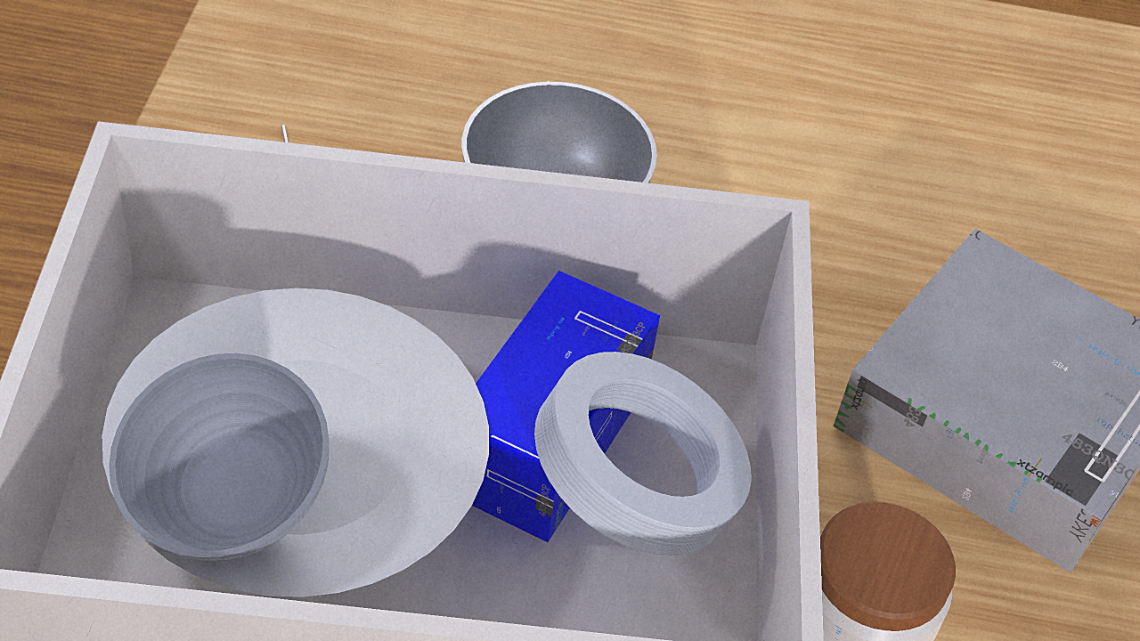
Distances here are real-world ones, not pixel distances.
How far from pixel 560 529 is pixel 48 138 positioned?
1364 mm

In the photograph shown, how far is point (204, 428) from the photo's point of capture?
84.0 cm

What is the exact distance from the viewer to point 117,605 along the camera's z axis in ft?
2.441

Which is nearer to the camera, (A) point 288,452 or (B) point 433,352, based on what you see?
(A) point 288,452

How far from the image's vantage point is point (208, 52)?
1.160m

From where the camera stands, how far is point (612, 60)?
1191 millimetres

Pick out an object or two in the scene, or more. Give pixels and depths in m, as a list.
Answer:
- jar (883, 575): 0.814 m
- box (1007, 397): 0.948 m

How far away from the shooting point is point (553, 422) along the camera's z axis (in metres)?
0.834

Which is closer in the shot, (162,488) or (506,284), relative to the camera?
(162,488)

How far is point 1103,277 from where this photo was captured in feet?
3.588

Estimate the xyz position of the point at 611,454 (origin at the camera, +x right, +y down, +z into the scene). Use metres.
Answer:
(0.024, 0.077, 0.962)

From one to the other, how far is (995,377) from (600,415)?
23.2 cm

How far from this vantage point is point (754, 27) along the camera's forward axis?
1.230 meters

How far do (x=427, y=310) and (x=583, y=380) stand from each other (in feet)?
0.621

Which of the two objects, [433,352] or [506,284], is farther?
[506,284]

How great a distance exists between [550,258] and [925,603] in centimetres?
30.5

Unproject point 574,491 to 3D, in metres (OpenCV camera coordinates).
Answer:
(0.002, 0.084, 0.823)

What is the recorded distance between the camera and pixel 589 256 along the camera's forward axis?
3.204ft
